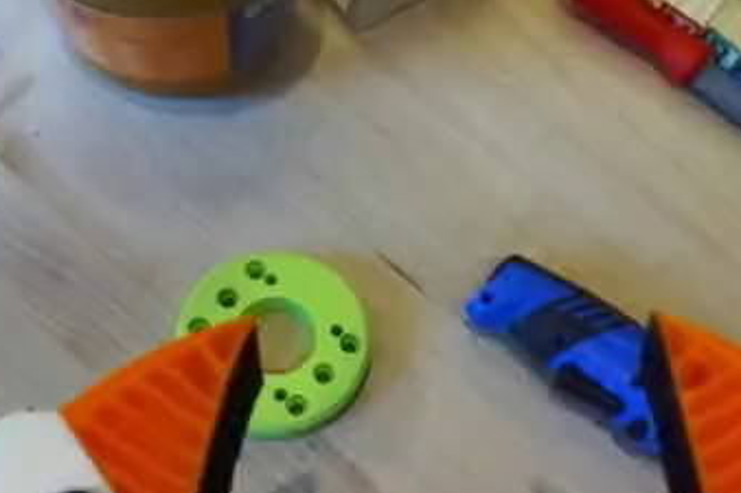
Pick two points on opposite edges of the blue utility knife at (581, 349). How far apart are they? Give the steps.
True size ≈ 4.8 cm
Opposite edges: (554, 386), (614, 307)
Apparent size = √((614 - 554)² + (386 - 307)²) = 99 px
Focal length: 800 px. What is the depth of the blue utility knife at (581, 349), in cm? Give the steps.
Depth = focal length × true size / apparent size = 800 × 4.8 / 99 = 38.8 cm
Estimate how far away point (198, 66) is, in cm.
39.5
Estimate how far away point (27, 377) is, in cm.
36.2
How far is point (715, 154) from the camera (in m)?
0.485
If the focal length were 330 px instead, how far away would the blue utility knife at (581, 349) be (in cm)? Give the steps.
Depth = focal length × true size / apparent size = 330 × 4.8 / 99 = 16.0 cm
